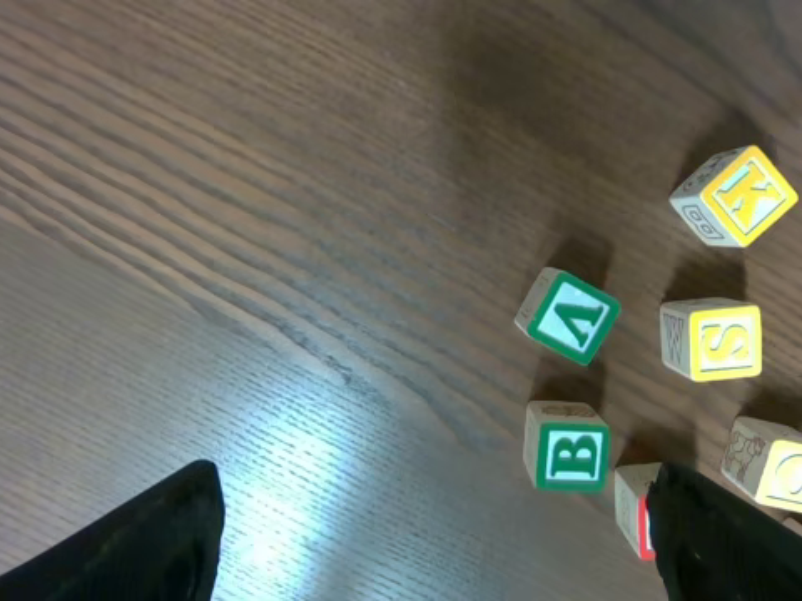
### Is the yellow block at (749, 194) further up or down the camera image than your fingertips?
up

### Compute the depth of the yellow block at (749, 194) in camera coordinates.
21.7 centimeters

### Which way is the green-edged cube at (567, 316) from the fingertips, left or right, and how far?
right: 5.6 centimeters

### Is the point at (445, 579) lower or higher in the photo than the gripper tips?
lower

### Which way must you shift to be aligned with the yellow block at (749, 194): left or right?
right

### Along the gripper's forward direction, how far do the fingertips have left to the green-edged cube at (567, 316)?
12.6 centimeters

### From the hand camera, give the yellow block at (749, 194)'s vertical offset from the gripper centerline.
up: 1.5 centimeters

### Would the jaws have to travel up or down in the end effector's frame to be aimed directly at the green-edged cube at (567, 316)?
down

